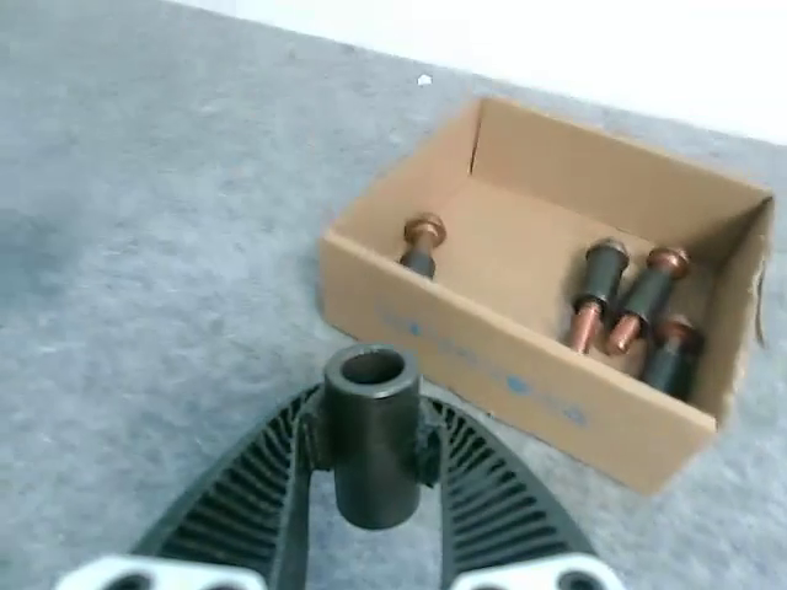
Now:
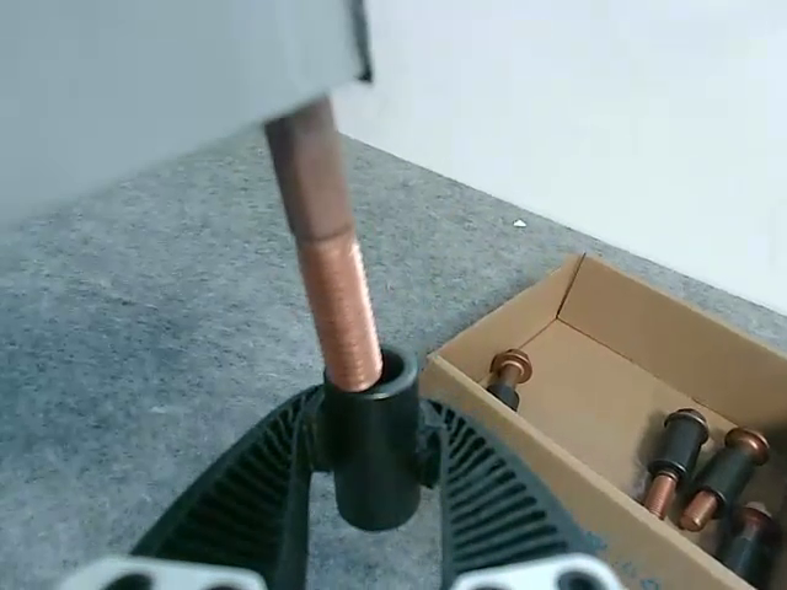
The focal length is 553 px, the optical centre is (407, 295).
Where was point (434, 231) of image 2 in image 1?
[334, 103]
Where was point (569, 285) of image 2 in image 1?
[477, 135]
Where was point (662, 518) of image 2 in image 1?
[587, 349]
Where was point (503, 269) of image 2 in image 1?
[411, 132]
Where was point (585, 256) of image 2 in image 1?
[489, 98]
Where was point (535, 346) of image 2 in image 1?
[449, 207]
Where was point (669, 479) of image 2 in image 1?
[592, 312]
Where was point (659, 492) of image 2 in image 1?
[583, 325]
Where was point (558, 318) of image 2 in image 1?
[473, 175]
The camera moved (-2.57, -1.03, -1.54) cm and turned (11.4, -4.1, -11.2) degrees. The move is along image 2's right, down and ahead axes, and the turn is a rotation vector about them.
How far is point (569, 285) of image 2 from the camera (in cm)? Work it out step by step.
Match in image 1: (477, 135)
Lens distortion: small
Without the rotation = (477, 135) rotated by (-11.4, 4.1, 11.2) degrees = (533, 267)
Parallax in x = 533 - 569 = -36 px
Pixels from centre = 533 - 407 = 126 px
Depth = (focal length · move right - pixels from centre · move ahead) / parallax = (553 · (-2.57) - 126 · (-1.54)) / (-36) = (-1421.21 - (-194.04)) / (-36) = -1227.17 / (-36) = 34.1 cm
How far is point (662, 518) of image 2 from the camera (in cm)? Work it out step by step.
Match in image 1: (587, 349)
Lens distortion: small
Without the rotation = (587, 349) rotated by (-11.4, 4.1, 11.2) degrees = (615, 508)
Parallax in x = 615 - 662 = -47 px
Pixels from centre = 615 - 407 = 208 px
Depth = (focal length · move right - pixels from centre · move ahead) / parallax = (553 · (-2.57) - 208 · (-1.54)) / (-47) = (-1421.21 - (-320.32)) / (-47) = -1100.89 / (-47) = 23.4 cm
